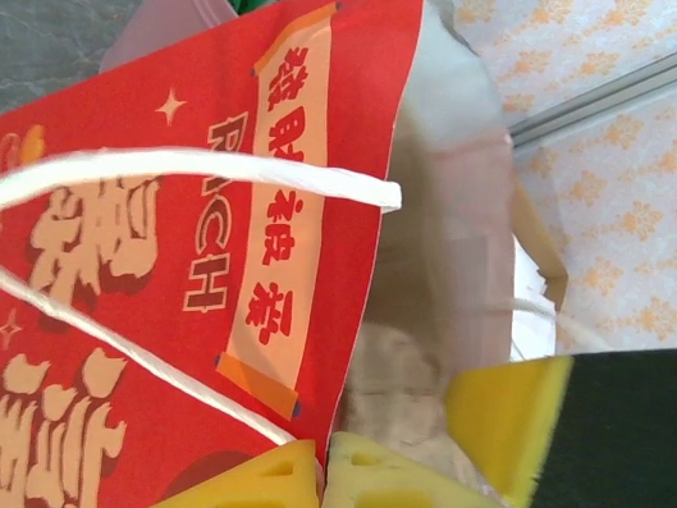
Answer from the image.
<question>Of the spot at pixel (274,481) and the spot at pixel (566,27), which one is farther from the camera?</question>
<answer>spot at pixel (566,27)</answer>
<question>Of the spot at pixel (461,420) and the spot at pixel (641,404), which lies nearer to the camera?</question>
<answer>spot at pixel (641,404)</answer>
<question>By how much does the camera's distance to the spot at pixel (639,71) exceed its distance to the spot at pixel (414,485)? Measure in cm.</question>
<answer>67.1</answer>
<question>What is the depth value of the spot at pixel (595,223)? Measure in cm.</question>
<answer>77.0</answer>
